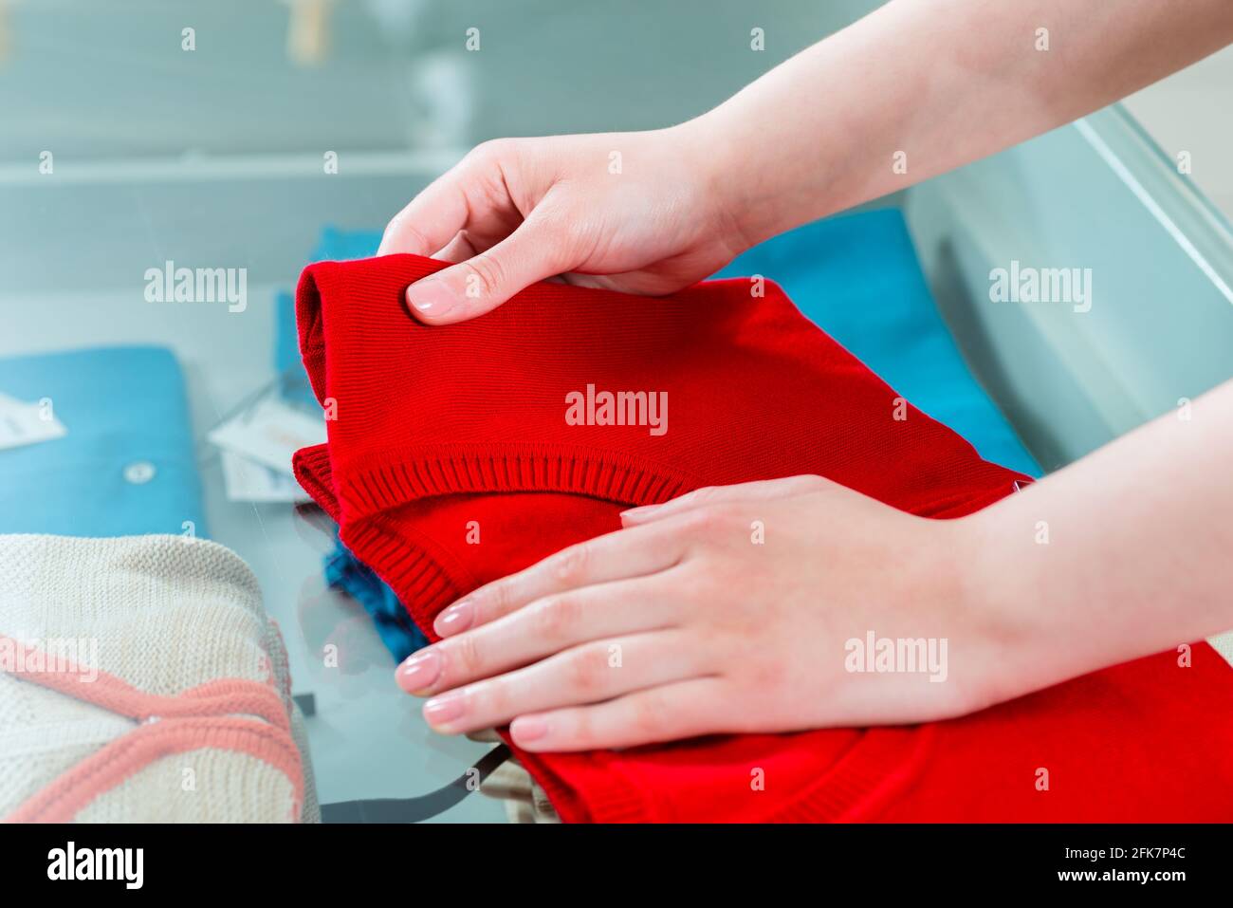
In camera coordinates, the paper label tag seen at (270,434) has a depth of 33 inches.
